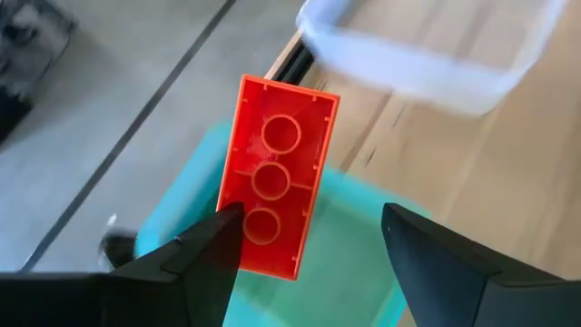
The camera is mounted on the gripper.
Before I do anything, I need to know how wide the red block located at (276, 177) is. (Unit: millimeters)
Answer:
approximately 35 millimetres
